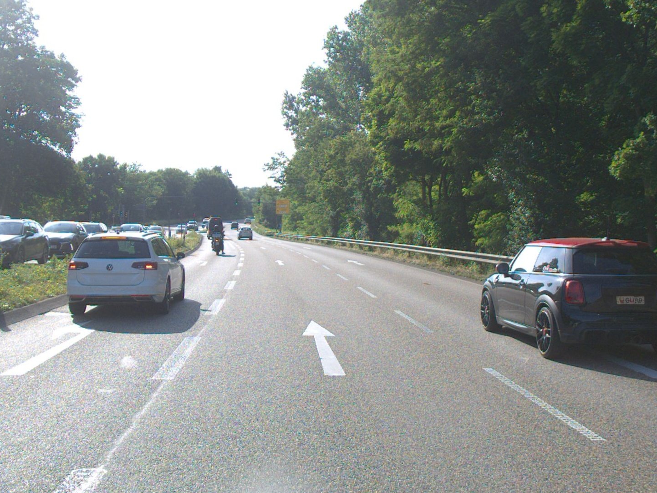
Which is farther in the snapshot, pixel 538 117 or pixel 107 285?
pixel 538 117

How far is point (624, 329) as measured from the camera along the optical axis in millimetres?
7761

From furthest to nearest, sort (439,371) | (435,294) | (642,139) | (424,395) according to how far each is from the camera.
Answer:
(642,139) > (435,294) > (439,371) > (424,395)

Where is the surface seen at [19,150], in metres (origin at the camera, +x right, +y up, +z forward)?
(-25.48, 7.54, 59.48)

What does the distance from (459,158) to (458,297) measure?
610 inches

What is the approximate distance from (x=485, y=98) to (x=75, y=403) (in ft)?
64.5

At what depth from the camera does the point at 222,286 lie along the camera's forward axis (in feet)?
66.2

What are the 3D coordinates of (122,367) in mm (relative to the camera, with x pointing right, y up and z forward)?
(-2347, -1314, 8310)

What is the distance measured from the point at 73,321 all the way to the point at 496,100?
1562 cm

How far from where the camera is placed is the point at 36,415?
6.07 meters

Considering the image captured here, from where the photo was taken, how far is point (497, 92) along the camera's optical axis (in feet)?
77.8

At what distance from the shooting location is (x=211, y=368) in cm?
824

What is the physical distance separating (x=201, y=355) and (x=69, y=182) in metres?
70.5

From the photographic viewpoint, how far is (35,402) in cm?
653

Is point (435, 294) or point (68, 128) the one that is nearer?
point (435, 294)

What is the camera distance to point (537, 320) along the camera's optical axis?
984cm

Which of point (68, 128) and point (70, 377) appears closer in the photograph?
point (70, 377)

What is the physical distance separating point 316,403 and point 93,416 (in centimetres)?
194

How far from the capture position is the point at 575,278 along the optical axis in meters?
8.85

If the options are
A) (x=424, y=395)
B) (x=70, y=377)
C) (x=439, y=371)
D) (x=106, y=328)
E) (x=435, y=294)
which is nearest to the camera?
(x=424, y=395)

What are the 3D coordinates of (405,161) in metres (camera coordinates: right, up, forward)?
(3.87, 4.11, 37.31)

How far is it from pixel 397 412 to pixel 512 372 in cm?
239

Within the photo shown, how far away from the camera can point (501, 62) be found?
921 inches
